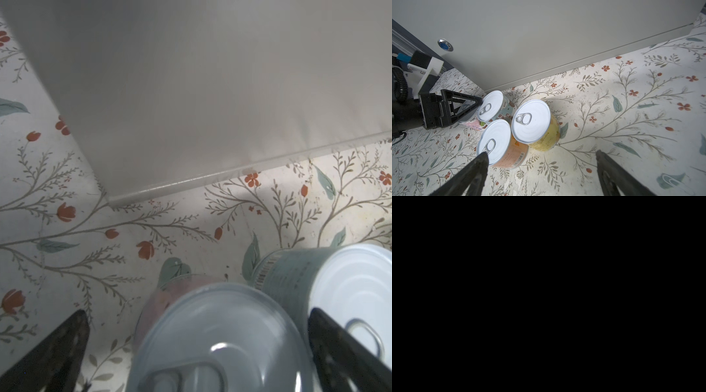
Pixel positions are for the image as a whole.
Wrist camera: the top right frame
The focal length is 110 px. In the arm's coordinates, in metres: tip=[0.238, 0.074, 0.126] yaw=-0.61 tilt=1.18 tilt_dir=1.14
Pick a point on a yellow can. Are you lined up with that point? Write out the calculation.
Yellow can: pixel (531, 119)
Where the gripper would land, going straight down: (569, 172)
Offset right in the image ≈ -0.044 m
Offset up in the image ≈ 0.070 m
Image right, in the arm's axes = (cos(yaw), sin(yaw)) = (cos(-0.61), sin(-0.61)) = (0.820, -0.573)
Image up, in the arm's axes = (-sin(yaw), cos(yaw)) = (0.573, 0.820)
Move = offset right · image right + offset up · image up = -0.044 · (0.820, -0.573) + 0.070 · (0.573, 0.820) = (0.004, 0.083) m
Target = tip + move = (0.238, 0.074) + (0.004, 0.083) = (0.242, 0.157) m
Length of the move = √(0.004² + 0.083²) = 0.083 m
Lined up (within 0.02 m)? 0.083 ≥ 0.02, so no
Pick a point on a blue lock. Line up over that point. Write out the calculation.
Blue lock: pixel (445, 45)
Where the gripper would land, going straight down: (569, 172)
Offset right in the image ≈ -0.210 m
Offset up in the image ≈ 0.218 m
Image right, in the arm's axes = (cos(yaw), sin(yaw)) = (cos(-0.61), sin(-0.61)) = (0.820, -0.573)
Image up, in the arm's axes = (-sin(yaw), cos(yaw)) = (0.573, 0.820)
Move = offset right · image right + offset up · image up = -0.210 · (0.820, -0.573) + 0.218 · (0.573, 0.820) = (-0.047, 0.299) m
Target = tip + move = (0.238, 0.074) + (-0.047, 0.299) = (0.191, 0.373) m
Length of the move = √((-0.047)² + 0.299²) = 0.303 m
Lined up before the move (within 0.02 m)? 0.303 ≥ 0.02, so no
